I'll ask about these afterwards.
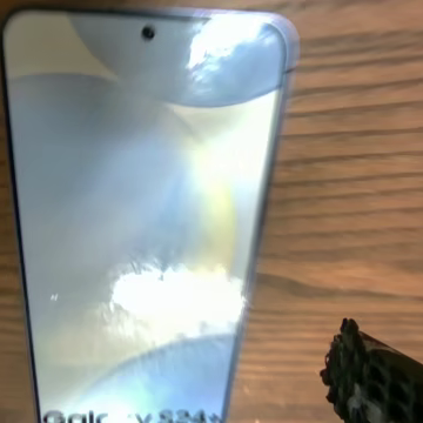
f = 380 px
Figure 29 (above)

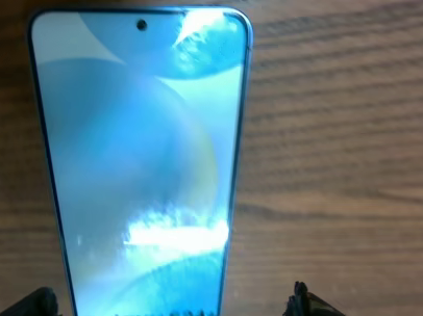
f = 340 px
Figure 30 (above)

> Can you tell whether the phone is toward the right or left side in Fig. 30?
Left
